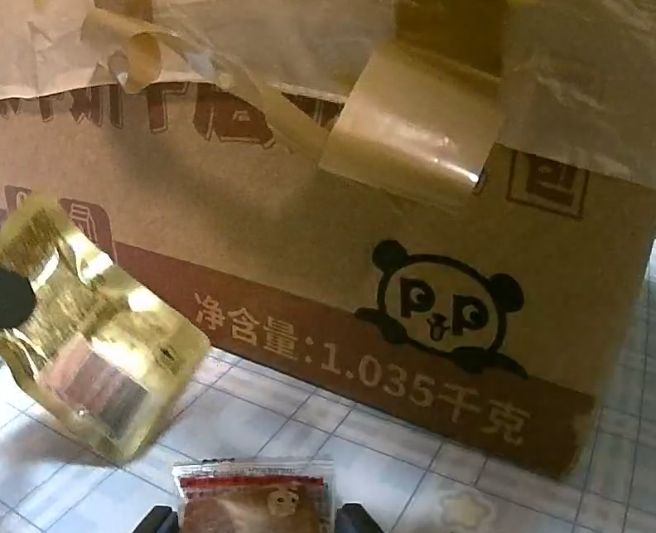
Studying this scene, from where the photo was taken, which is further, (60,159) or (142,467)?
(60,159)

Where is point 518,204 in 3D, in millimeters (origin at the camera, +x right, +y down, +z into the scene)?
(50, -17, 157)

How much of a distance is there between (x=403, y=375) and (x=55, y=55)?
17.6 centimetres

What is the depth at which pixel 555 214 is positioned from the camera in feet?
0.501

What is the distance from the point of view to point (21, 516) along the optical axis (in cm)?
15.9

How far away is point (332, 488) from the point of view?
0.176 meters

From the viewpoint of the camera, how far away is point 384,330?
193 mm

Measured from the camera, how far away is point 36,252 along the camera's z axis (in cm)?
17.8

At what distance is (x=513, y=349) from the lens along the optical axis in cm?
17.3

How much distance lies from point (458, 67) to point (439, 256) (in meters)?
0.054

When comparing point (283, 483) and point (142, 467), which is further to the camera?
point (142, 467)

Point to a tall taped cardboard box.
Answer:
[324,155]

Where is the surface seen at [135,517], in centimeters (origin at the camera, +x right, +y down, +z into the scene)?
(-5.6, 7.3, 16.4)

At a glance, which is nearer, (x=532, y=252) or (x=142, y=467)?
(x=532, y=252)

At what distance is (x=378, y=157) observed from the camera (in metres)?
0.116

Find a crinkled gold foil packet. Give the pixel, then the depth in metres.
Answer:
(92,337), 0.185 metres

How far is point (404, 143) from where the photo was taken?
114mm

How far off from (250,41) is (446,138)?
3.31 inches

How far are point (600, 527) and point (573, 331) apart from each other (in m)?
0.063
